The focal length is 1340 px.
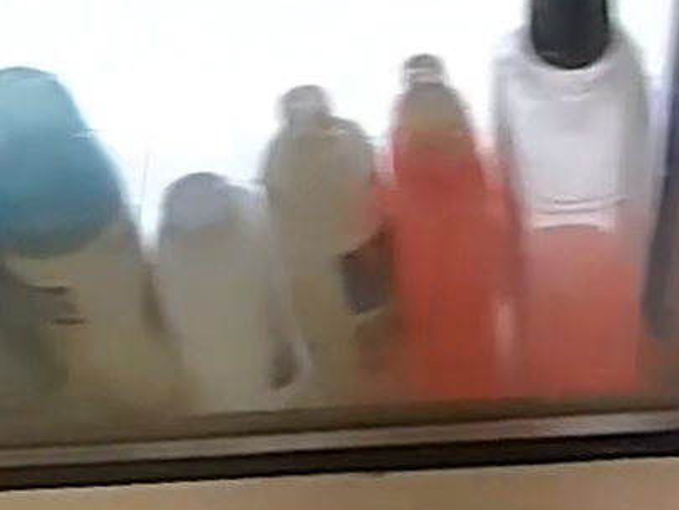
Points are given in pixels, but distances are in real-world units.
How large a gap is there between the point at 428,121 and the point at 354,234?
2.20 inches

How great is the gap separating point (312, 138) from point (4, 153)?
110 millimetres

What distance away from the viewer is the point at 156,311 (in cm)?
54.2

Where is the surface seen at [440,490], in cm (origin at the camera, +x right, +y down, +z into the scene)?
(6.5, 15.3, 87.0)

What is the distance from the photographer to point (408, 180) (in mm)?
478

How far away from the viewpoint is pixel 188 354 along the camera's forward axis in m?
0.562

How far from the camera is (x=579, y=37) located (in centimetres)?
41.9

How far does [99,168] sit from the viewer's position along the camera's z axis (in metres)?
0.503

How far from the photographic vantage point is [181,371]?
57.4 cm

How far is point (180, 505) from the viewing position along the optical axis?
88.9 centimetres

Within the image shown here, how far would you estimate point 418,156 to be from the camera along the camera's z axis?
47.3 centimetres

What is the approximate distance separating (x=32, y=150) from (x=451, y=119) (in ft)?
0.497

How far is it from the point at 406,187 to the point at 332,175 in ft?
0.090

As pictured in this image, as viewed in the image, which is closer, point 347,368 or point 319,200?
point 319,200

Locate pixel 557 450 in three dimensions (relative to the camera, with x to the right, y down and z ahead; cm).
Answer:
(9.7, 8.7, 59.0)

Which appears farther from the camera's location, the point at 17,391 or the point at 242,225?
the point at 17,391

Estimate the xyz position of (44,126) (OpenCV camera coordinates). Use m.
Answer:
(-0.106, -0.046, 0.487)

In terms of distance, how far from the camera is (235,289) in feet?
1.747

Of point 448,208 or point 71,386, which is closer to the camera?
point 448,208

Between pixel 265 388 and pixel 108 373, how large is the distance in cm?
6.7

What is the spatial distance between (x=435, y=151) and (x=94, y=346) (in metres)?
0.179
